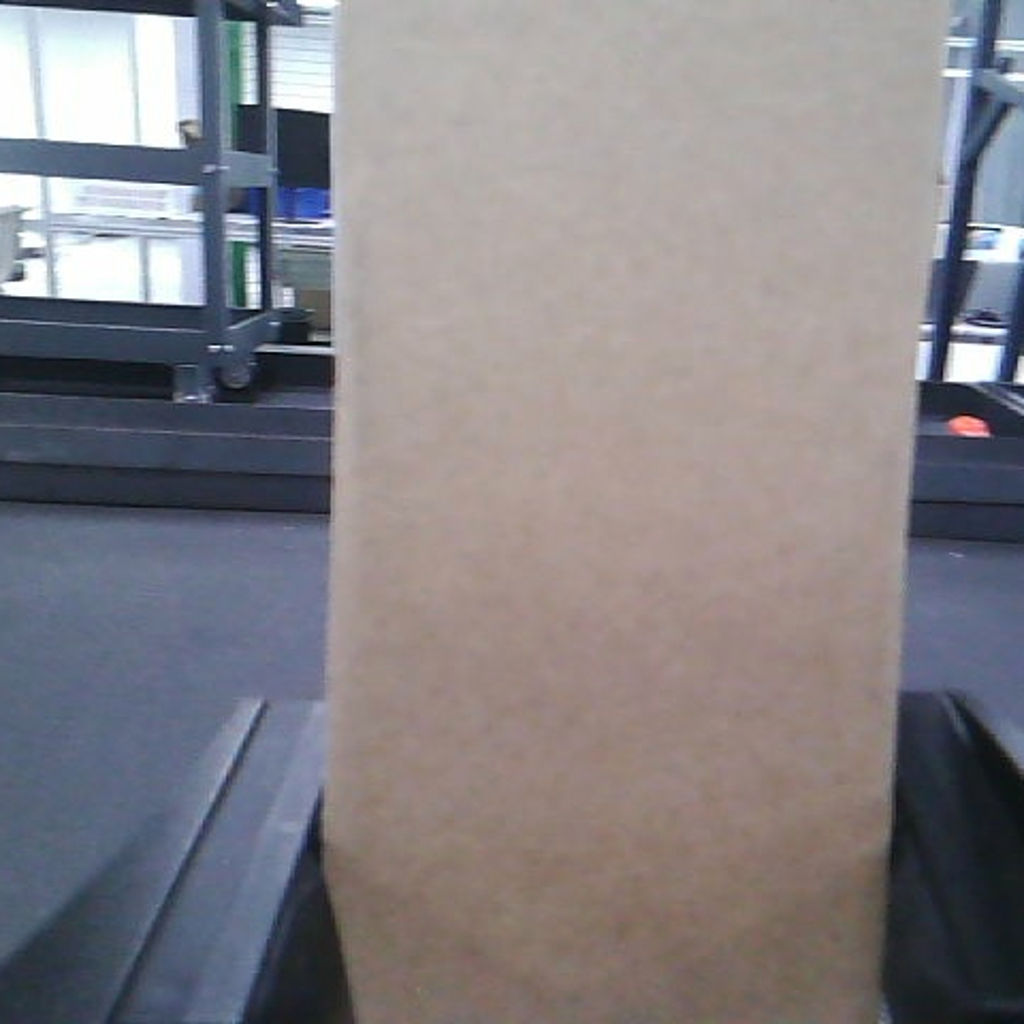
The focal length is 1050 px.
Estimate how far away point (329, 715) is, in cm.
9.4
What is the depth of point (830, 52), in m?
0.09
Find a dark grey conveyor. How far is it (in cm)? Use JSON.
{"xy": [82, 643], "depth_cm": 78.5}
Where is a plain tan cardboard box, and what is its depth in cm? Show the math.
Pixel: (617, 491)
Opposite edges: (333, 508), (907, 515)
Size in pixels = sqrt((907 - 333)^2 + (515 - 508)^2) = 574 px
Actual size: about 5.0 cm
Distance = focal length * actual size / size in pixels = 1050 * 5.0 / 574 = 9.1 cm
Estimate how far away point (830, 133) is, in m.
0.09
